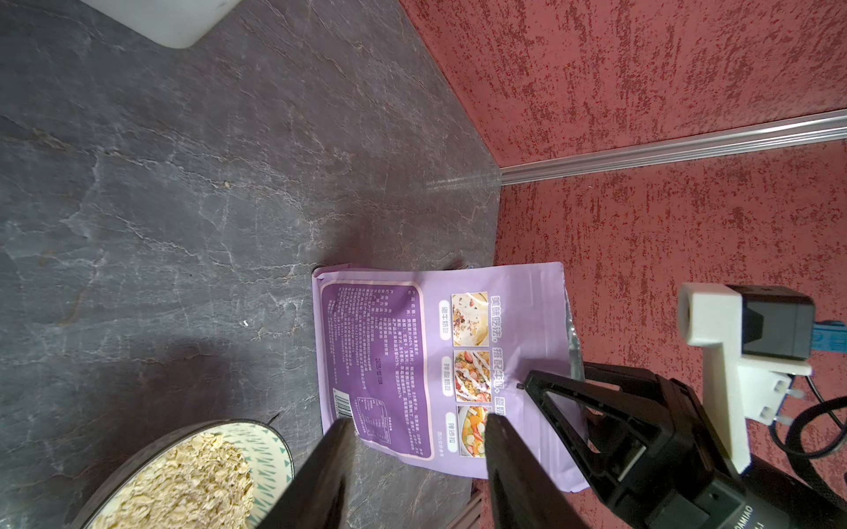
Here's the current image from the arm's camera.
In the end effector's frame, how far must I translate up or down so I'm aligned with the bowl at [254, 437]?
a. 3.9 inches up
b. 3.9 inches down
b
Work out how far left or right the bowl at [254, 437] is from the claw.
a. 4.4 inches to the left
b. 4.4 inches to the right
a
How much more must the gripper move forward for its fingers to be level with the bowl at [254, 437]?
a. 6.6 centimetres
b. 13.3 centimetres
a
